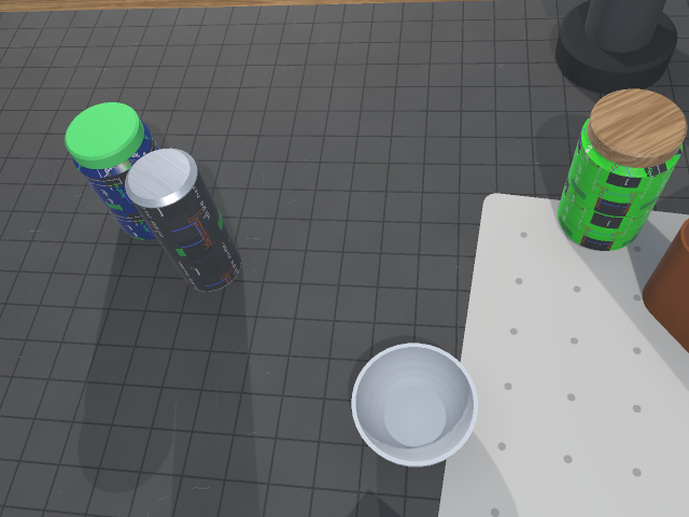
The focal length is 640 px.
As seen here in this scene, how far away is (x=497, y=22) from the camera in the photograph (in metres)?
0.686

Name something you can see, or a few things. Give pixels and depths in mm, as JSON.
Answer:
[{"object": "jar", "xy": [110, 158], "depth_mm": 492}, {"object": "can", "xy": [184, 218], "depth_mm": 460}, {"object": "bowl", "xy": [415, 404], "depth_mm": 478}]

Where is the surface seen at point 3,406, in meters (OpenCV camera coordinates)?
(-0.278, 0.121, 0.520)

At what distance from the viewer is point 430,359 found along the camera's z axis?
473 millimetres

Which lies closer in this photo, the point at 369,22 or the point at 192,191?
the point at 192,191

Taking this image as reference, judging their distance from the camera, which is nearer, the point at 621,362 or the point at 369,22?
the point at 621,362

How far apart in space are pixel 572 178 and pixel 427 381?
192 mm

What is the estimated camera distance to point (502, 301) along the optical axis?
517 mm

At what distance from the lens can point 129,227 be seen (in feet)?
1.864

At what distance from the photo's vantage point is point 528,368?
0.486 m

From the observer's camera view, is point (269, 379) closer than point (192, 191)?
No

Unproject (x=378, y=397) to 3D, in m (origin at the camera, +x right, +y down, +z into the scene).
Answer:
(0.025, 0.105, 0.477)

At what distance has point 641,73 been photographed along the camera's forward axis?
0.591 meters

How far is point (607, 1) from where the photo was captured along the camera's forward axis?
56.3cm

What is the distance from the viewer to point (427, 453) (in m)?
0.450

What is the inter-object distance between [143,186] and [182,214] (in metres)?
0.033

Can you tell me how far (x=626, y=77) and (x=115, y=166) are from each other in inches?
18.17

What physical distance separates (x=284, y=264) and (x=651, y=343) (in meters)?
0.302
